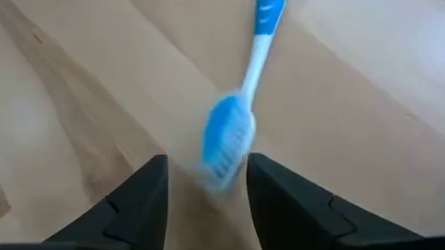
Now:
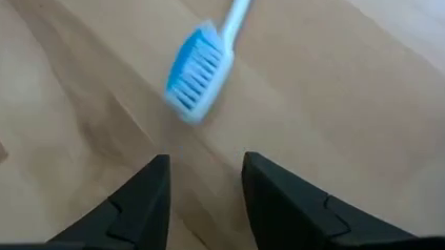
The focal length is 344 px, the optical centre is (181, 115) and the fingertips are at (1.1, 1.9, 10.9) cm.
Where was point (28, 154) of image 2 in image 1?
[31, 207]
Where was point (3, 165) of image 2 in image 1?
[5, 218]
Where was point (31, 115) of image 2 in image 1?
[36, 166]
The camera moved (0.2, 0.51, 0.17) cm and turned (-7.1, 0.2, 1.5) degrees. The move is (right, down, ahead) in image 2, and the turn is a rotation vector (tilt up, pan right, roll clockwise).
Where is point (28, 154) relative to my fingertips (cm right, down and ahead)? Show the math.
Same point in image 1: (31, 207)
Lens distortion: small, but the point shifts too little to triangulate reliably
Depth by eye ≈ 12.6 cm
Right of the camera = (x - centre x) × depth / focal length = (28 - 181) × 12.6 / 344 = -5.6 cm
Down from the camera = (y - centre y) × depth / focal length = (154 - 115) × 12.6 / 344 = 1.4 cm
Offset = (right, down, depth) - fingertips = (-5.6, 1.4, 12.6) - (1.1, 1.9, 10.9) = (-6.7, -0.5, 1.7) cm
Would the fingertips close on that exact spot? no
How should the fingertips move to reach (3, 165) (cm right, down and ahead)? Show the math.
Same point in image 1: (5, 218)
Lens distortion: small, but the point shifts too little to triangulate reliably
Depth by eye ≈ 12.6 cm
Right of the camera = (x - centre x) × depth / focal length = (3 - 181) × 12.6 / 344 = -6.5 cm
Down from the camera = (y - centre y) × depth / focal length = (165 - 115) × 12.6 / 344 = 1.8 cm
Offset = (right, down, depth) - fingertips = (-6.5, 1.8, 12.6) - (1.1, 1.9, 10.9) = (-7.6, -0.1, 1.7) cm
Would the fingertips close on that exact spot? no
